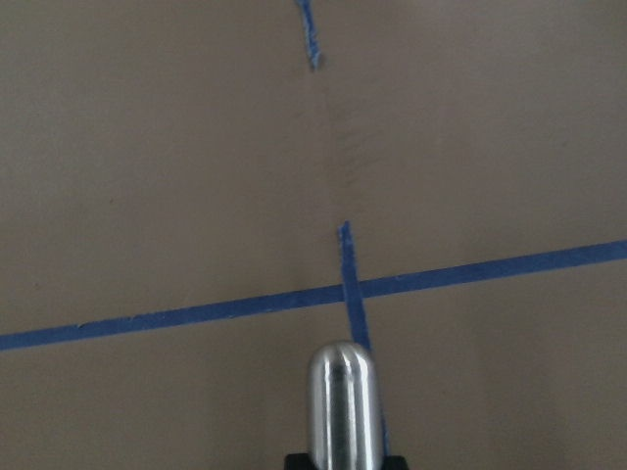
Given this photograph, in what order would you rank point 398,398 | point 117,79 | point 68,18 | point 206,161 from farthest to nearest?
point 68,18, point 117,79, point 206,161, point 398,398

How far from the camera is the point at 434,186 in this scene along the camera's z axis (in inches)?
10.37

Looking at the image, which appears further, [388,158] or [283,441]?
[388,158]

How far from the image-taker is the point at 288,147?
0.930ft

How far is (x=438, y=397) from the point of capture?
0.777 ft

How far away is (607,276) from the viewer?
0.781 feet

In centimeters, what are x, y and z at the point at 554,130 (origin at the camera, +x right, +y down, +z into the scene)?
(13.8, -6.1, 26.1)

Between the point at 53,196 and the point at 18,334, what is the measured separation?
0.09 m

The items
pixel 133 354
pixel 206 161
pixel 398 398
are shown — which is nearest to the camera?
pixel 398 398

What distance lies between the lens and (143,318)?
10.67 inches

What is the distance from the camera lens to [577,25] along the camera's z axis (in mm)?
274

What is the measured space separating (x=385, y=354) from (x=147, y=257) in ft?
0.51

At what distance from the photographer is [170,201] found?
0.29 metres

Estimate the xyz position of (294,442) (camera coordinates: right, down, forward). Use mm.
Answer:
(-10, 108, 241)

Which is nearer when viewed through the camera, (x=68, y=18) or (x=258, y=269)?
(x=258, y=269)

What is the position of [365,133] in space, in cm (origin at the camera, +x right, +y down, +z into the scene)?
(3.2, -6.3, 27.8)

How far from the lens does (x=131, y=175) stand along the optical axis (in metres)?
0.30

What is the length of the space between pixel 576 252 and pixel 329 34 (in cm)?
19.9

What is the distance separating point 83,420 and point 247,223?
147 mm

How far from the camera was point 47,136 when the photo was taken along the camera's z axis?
1.027 feet

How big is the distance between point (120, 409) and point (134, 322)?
1.94 inches

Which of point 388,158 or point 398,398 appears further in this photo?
point 388,158

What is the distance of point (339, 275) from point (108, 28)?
24.6 centimetres
